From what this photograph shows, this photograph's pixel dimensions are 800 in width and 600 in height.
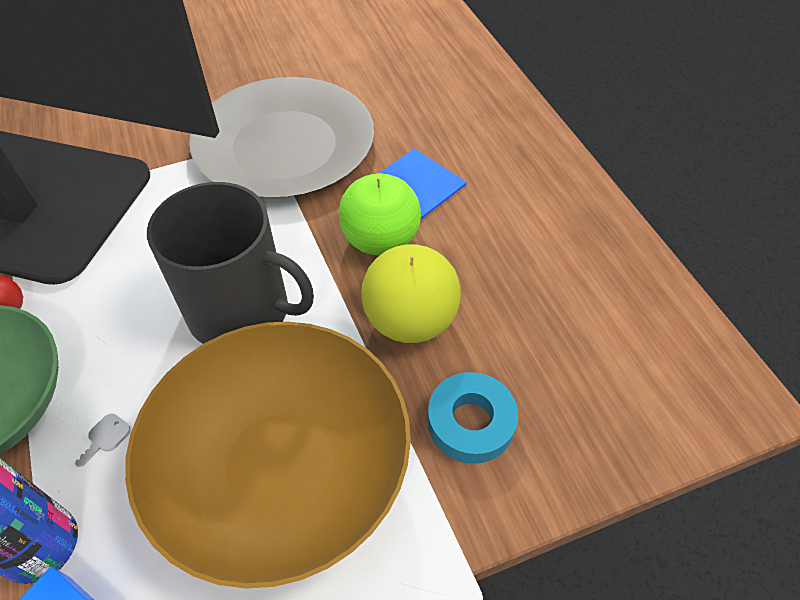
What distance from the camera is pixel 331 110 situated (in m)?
0.73

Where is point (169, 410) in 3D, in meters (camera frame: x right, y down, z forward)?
(-0.173, 0.083, 0.481)

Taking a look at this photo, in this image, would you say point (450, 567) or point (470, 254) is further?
point (470, 254)

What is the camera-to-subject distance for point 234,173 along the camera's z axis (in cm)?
66.5

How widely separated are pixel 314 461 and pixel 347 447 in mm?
27

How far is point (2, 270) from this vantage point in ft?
1.94

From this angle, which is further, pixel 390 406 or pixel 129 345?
pixel 129 345

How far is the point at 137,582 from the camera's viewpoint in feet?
1.44

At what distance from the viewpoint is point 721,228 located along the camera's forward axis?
1613mm

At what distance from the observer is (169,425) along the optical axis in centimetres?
47.9

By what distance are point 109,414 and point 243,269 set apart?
0.16 meters

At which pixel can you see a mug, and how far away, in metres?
(216, 238), 0.561 metres

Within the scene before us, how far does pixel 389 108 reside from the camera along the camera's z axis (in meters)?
0.74

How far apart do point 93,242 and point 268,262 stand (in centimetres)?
22.6

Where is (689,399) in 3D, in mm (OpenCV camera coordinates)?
(236, 81, 524)

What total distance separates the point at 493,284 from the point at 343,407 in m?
0.19

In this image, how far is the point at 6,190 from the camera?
59.5 cm
